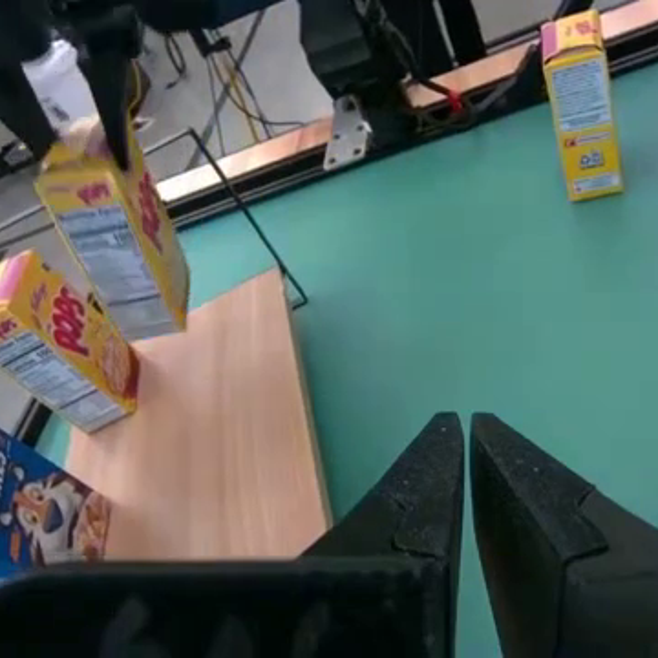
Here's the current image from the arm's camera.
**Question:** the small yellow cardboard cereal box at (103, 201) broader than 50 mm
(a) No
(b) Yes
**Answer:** b

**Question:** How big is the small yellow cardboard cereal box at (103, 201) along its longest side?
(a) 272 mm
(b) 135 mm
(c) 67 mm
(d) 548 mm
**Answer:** b

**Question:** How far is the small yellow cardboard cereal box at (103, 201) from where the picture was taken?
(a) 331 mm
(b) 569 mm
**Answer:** a

